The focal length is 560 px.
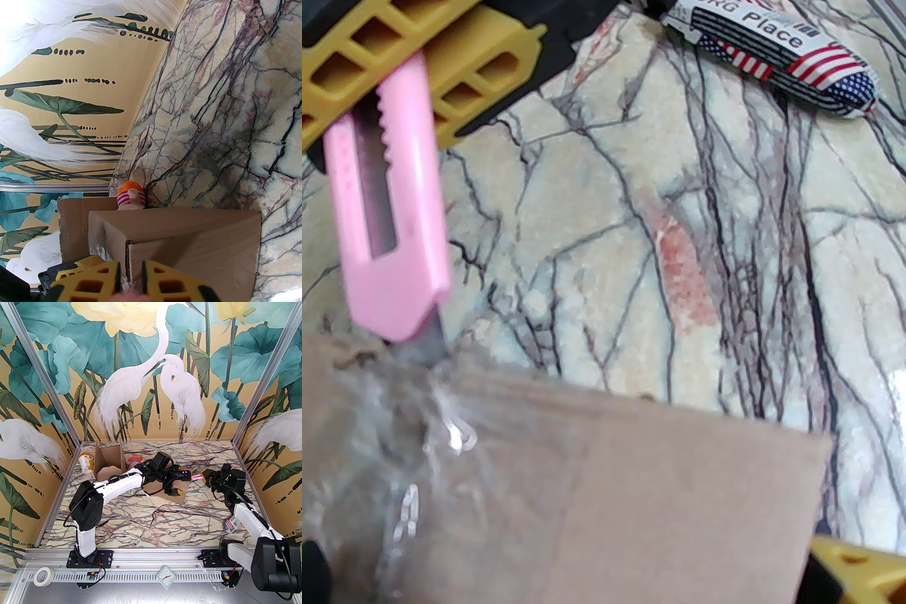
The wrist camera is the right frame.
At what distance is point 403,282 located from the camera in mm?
101

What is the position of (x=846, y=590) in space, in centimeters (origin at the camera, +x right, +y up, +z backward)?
(3.9, -4.4, -7.0)

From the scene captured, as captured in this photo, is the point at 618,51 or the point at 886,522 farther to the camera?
the point at 618,51

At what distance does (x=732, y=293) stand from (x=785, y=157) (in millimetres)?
91

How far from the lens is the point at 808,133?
11.88 inches

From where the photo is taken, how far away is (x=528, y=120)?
342 mm

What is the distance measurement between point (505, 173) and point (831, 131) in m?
0.202

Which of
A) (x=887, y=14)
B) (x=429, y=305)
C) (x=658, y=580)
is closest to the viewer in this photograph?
(x=658, y=580)

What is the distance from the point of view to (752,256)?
0.277 metres

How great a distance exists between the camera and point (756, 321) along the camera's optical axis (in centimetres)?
26.4

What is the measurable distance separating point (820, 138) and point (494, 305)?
214 mm

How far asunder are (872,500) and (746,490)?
183 mm

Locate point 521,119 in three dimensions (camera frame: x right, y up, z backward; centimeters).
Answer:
(-5.2, 11.9, -34.3)

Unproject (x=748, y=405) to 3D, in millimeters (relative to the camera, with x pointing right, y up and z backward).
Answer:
(68, -48, -248)

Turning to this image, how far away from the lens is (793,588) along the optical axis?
0.072 meters

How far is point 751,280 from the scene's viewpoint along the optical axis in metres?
0.272

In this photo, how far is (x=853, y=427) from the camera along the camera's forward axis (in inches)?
9.21

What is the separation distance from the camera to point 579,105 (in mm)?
339

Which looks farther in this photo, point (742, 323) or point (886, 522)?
point (742, 323)

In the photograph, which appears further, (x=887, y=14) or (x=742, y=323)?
(x=887, y=14)

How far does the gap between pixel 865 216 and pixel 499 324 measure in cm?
20.9

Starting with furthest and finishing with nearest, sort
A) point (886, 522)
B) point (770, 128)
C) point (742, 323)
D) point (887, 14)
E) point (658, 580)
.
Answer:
point (887, 14), point (770, 128), point (742, 323), point (886, 522), point (658, 580)

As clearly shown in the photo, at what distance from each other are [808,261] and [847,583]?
22.0 cm
